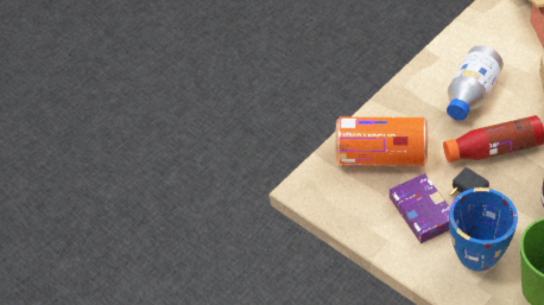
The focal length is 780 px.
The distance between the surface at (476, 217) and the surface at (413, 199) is 9 cm.
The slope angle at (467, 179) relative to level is 1 degree.
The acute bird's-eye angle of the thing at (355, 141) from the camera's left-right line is 6 degrees.
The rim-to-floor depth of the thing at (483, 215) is 8 cm.
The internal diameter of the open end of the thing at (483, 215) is 7 cm.
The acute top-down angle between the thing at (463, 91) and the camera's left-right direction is 60 degrees.
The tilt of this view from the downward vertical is 40 degrees.
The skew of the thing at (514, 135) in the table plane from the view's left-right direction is 11 degrees.
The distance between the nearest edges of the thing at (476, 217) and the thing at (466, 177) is 4 cm.
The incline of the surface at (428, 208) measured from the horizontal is 0 degrees.
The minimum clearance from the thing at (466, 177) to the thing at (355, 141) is 4 cm.
